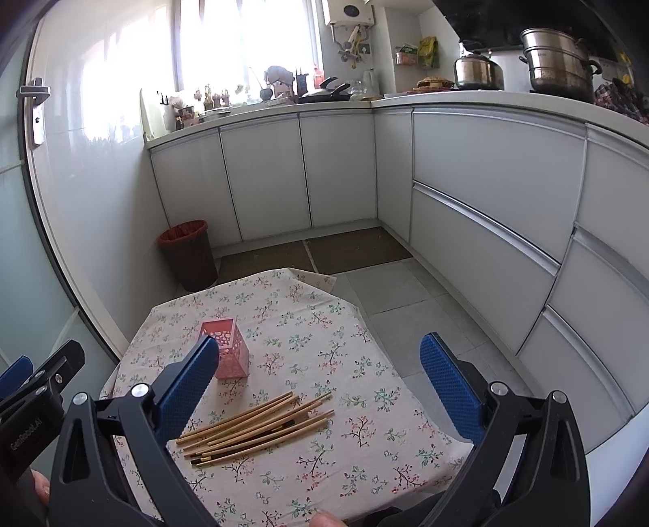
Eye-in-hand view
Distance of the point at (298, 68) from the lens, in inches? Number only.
55

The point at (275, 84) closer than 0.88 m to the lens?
Nope

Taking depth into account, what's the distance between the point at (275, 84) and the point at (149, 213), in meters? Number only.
1.20

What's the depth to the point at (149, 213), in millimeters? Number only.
987

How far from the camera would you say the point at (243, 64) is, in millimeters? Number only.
1316

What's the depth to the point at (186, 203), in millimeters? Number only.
1181

